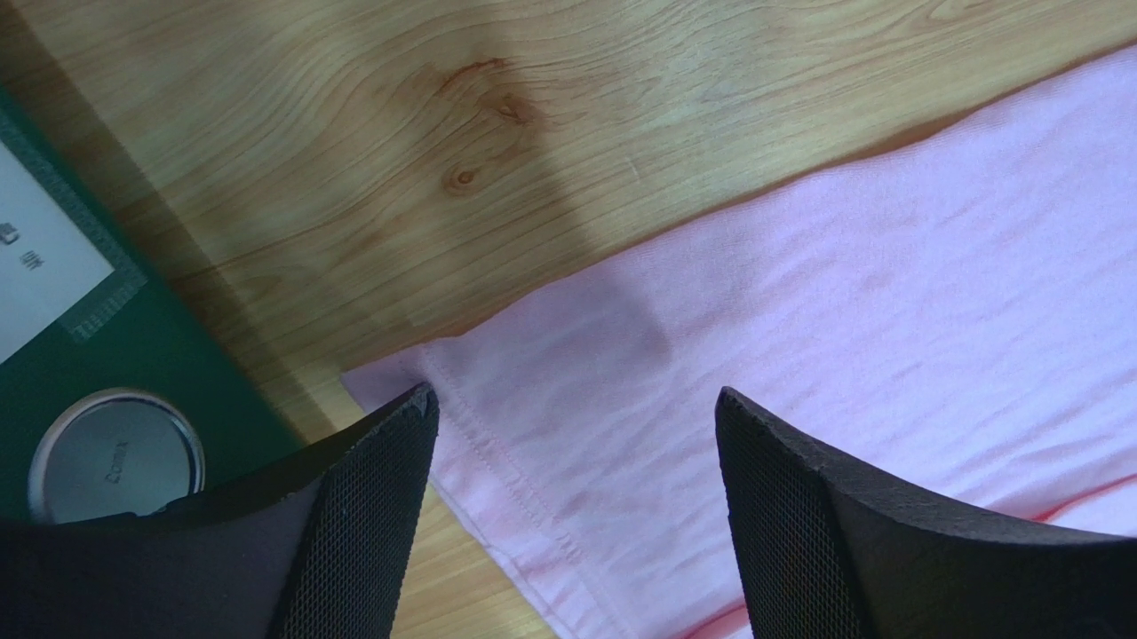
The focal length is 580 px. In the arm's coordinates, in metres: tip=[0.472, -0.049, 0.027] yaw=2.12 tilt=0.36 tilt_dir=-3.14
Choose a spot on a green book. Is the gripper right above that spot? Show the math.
Green book: at (93, 340)
Spot straight below the gripper: (564, 365)
Gap right in the image: about -0.085 m
Gap up in the image: about 0.044 m
Image right, in the arm's axes = (cos(yaw), sin(yaw)) = (cos(2.12), sin(2.12)) = (-0.522, 0.853)
Image up, in the arm's axes = (-sin(yaw), cos(yaw)) = (-0.853, -0.522)
Move = gap right * image right + gap up * image up = -0.085 * (-0.522, 0.853) + 0.044 * (-0.853, -0.522) = (0.007, -0.095) m
Target = tip + move = (0.472, -0.049) + (0.007, -0.095) = (0.479, -0.144) m
Distance to move = sqrt(0.007^2 + (-0.095)^2) = 0.095 m
Lined up (within 0.02 m)? 0.095 >= 0.02, so no
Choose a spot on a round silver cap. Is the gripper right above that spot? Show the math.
Round silver cap: at (116, 455)
Spot straight below the gripper: (564, 365)
Gap right in the image: about -0.083 m
Gap up in the image: about 0.027 m, after correcting for the viewing angle (in raw pixels, the point is below the landing spot)
Image right, in the arm's axes = (cos(yaw), sin(yaw)) = (cos(2.12), sin(2.12)) = (-0.522, 0.853)
Image up, in the arm's axes = (-sin(yaw), cos(yaw)) = (-0.853, -0.522)
Move = gap right * image right + gap up * image up = -0.083 * (-0.522, 0.853) + 0.027 * (-0.853, -0.522) = (0.020, -0.085) m
Target = tip + move = (0.472, -0.049) + (0.020, -0.085) = (0.492, -0.134) m
Distance to move = sqrt(0.020^2 + (-0.085)^2) = 0.087 m
Lined up (within 0.02 m)? 0.087 >= 0.02, so no
